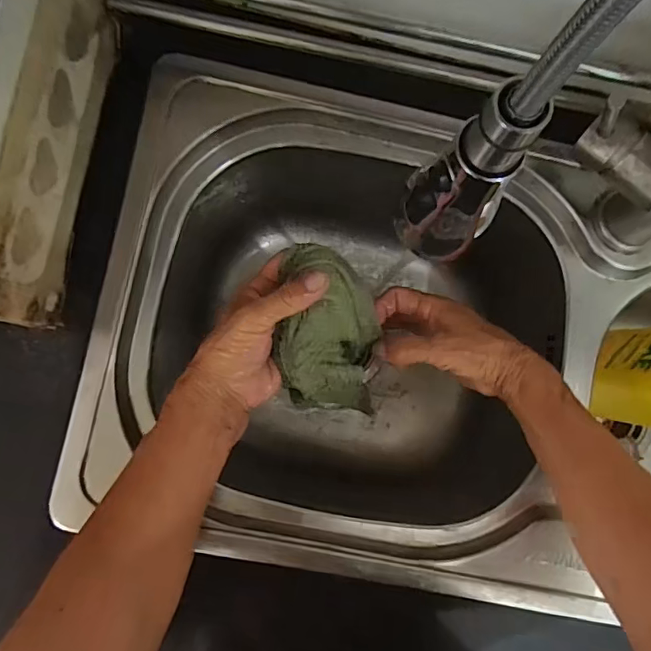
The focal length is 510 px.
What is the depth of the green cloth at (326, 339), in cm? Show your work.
Endpoints: (327, 246), (312, 409)
Physical span ≈ 12.7 cm
Apparent span = √((327 − 312)² + (409 − 246)²) = 164 px
Depth = focal length × physical span ÷ apparent span = 510 × 12.7 ÷ 164 = 39.5 cm
